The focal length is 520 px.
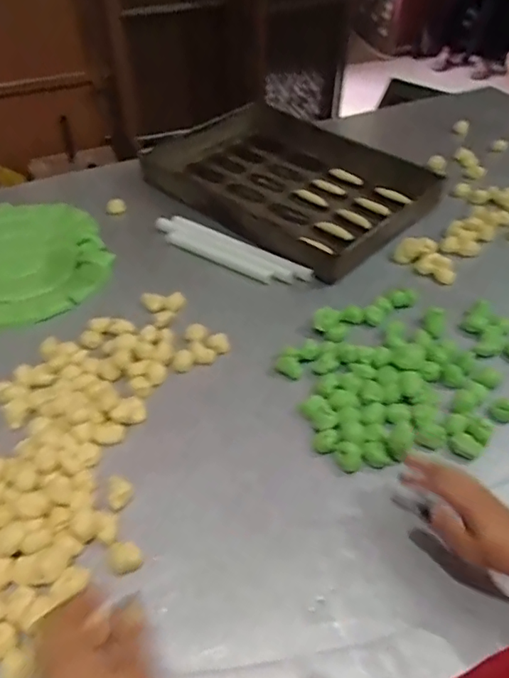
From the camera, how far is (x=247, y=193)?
1.05 meters

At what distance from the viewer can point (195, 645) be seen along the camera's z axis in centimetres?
48.1

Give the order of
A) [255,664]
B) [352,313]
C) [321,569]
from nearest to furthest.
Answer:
1. [255,664]
2. [321,569]
3. [352,313]

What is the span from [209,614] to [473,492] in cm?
28.7

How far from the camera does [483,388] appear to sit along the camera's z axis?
67.9 cm

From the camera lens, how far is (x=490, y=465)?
618mm

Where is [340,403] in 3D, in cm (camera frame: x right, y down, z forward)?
(11.0, 8.2, 65.9)

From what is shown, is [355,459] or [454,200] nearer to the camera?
[355,459]

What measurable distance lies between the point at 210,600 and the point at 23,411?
1.105 feet

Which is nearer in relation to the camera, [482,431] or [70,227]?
[482,431]

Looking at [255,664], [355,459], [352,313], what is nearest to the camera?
[255,664]

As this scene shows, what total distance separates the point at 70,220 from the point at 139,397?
45.6cm

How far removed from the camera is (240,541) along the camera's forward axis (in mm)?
556

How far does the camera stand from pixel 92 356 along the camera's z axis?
72.6 cm

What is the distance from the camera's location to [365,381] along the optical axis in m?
0.67

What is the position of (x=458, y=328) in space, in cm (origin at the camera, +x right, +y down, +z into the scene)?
(30.2, -1.5, 76.6)

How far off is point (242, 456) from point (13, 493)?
26.1 centimetres

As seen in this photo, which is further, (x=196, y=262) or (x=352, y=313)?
(x=196, y=262)

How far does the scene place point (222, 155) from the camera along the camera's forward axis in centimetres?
118.3

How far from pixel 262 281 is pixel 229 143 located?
0.50 meters

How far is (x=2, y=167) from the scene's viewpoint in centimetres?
221.8

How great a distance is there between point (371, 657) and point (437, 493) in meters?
0.16

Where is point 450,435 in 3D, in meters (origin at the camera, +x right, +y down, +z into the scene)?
(0.241, 0.119, 0.635)
